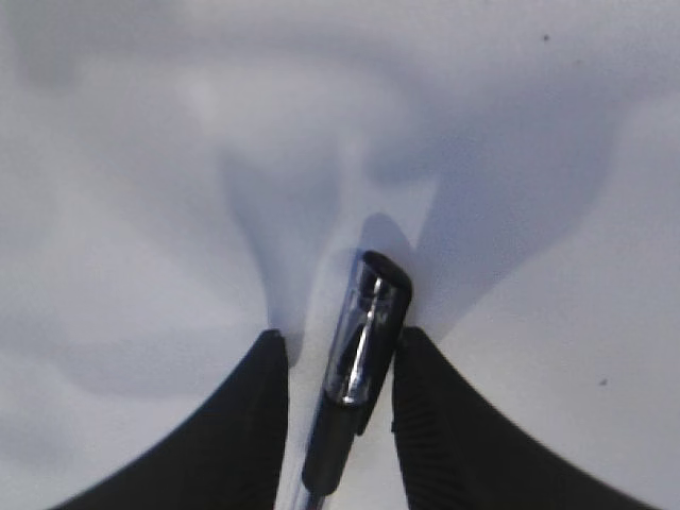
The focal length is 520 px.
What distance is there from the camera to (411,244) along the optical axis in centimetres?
11.0

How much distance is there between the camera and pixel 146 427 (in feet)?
0.456

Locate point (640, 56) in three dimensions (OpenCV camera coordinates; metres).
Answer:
(0.051, -0.031, 0.091)

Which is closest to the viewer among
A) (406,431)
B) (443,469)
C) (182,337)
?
(443,469)

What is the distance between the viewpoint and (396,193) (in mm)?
105

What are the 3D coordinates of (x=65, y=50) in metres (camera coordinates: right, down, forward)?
(-0.050, -0.034, 0.096)

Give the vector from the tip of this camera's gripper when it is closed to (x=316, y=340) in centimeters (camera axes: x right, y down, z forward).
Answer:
(-0.5, -0.1, 0.2)

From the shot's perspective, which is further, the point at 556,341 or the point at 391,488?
the point at 391,488

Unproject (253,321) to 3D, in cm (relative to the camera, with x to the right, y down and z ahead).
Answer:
(-2.0, 2.0, 12.1)

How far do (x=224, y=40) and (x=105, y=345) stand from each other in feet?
0.258

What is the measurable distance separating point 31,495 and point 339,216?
13.1 cm

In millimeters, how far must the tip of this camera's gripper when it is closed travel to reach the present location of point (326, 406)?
15

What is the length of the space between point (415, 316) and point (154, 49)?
76 mm

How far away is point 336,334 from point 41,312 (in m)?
0.069

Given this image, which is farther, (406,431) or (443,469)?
(406,431)

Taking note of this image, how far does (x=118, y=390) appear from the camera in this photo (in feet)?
0.437

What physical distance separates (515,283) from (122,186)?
0.085 meters

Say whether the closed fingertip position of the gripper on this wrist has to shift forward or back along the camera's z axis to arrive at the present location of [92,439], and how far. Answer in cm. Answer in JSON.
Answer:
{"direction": "forward", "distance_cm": 2.1}

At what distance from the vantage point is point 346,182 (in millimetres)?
104

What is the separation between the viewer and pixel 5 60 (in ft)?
0.318

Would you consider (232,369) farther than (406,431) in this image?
Yes

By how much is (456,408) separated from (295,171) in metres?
0.053

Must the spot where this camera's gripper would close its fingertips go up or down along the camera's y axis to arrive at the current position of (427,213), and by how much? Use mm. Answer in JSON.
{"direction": "up", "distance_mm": 30}

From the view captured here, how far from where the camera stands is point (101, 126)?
102mm

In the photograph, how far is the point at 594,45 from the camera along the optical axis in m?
0.090

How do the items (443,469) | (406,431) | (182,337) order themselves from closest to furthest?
1. (443,469)
2. (406,431)
3. (182,337)

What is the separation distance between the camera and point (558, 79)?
93mm
